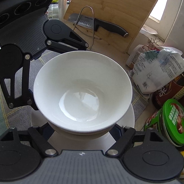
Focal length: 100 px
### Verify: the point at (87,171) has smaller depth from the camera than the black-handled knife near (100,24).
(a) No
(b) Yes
b

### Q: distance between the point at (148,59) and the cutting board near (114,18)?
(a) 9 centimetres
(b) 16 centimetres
b

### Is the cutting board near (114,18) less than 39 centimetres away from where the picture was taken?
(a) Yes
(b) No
a

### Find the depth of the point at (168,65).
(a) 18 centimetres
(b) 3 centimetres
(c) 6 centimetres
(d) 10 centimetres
a

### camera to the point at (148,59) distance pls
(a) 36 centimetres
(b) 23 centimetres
b

